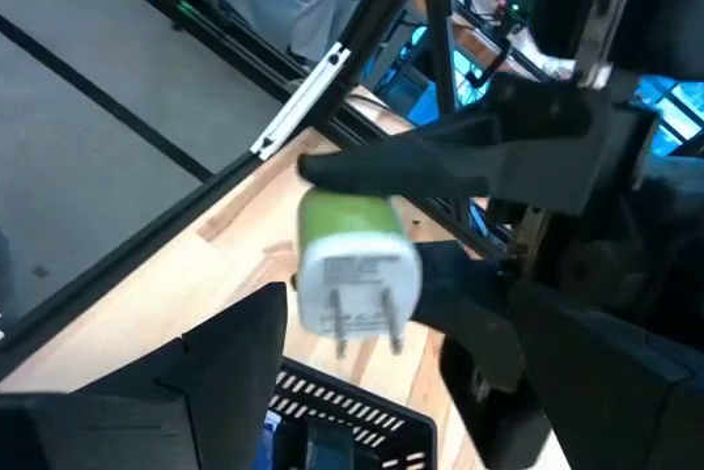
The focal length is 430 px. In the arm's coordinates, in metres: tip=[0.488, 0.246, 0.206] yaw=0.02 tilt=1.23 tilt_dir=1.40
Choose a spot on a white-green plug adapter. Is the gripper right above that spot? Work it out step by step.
White-green plug adapter: at (360, 271)
Where the gripper would land: (409, 303)
Gap right in the image: about -0.017 m
Gap up in the image: about -0.001 m
Image right, in the arm's axes = (cos(yaw), sin(yaw)) = (cos(0.02), sin(0.02)) = (1.000, 0.020)
Image up, in the arm's axes = (-sin(yaw), cos(yaw)) = (-0.020, 1.000)
Move = gap right * image right + gap up * image up = -0.017 * (1.000, 0.020) + (-0.001) * (-0.020, 1.000) = (-0.017, -0.001) m
Target = tip + move = (0.488, 0.246) + (-0.017, -0.001) = (0.471, 0.245) m
Length of the move = sqrt((-0.017)^2 + (-0.001)^2) = 0.017 m
Lined up (within 0.02 m)? 0.017 < 0.02, so yes
